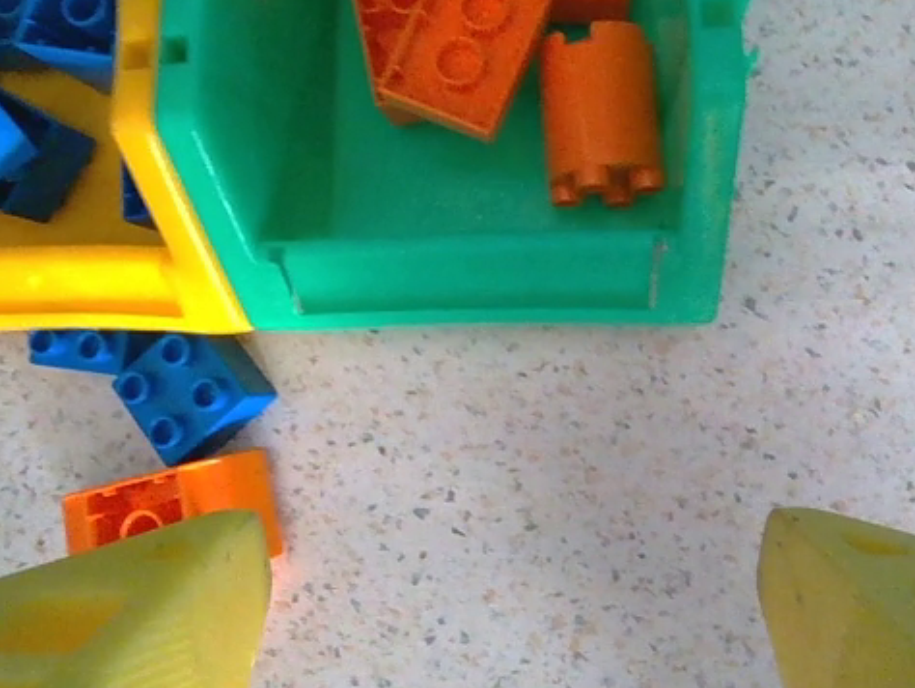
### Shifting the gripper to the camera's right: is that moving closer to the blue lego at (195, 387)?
no

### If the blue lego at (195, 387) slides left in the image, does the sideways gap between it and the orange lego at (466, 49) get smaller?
no

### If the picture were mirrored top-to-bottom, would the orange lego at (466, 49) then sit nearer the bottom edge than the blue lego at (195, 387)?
yes

